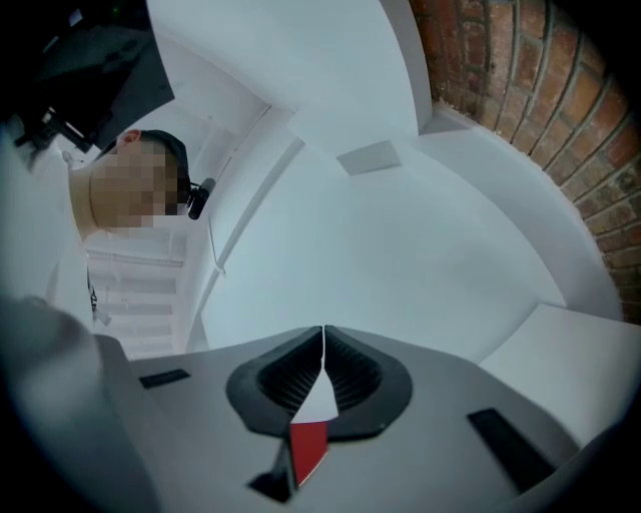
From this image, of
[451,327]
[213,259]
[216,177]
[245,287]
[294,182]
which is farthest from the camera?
[216,177]

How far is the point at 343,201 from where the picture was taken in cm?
71.6

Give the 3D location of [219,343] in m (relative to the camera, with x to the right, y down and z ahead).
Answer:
(-1.128, 0.995, 1.340)

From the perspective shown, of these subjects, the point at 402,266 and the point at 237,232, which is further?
the point at 237,232

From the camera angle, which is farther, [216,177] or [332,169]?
[216,177]

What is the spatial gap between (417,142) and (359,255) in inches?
19.06

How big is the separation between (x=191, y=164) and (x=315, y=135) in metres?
1.87

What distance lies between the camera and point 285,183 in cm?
97.9

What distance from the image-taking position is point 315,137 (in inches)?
25.74

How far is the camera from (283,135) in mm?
999

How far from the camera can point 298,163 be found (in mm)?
937

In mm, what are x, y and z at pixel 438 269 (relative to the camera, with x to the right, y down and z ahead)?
(415, 57, 462)

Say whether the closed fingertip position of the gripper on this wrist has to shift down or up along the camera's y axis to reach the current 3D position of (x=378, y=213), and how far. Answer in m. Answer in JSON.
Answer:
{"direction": "up", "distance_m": 0.221}

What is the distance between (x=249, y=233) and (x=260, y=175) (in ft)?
1.55

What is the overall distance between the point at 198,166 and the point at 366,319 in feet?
7.98

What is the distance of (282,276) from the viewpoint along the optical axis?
0.88 meters

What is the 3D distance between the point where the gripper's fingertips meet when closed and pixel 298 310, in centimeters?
73.6

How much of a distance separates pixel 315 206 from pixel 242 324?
1074 millimetres

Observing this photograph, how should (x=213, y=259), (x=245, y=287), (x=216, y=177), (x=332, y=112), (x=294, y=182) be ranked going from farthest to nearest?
(x=216, y=177)
(x=213, y=259)
(x=245, y=287)
(x=294, y=182)
(x=332, y=112)

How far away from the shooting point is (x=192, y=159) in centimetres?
137.4

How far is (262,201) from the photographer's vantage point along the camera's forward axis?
1.10m

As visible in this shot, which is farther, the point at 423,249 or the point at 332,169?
the point at 332,169

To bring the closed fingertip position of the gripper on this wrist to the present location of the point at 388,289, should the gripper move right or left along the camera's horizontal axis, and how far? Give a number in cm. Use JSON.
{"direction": "right", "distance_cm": 26.6}

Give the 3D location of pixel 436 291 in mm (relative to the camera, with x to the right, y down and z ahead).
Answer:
(407, 135, 457)

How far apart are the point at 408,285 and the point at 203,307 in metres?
2.31

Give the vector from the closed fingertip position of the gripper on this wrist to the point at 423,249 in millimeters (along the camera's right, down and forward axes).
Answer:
(381, -65, 393)

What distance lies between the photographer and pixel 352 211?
26.85 inches
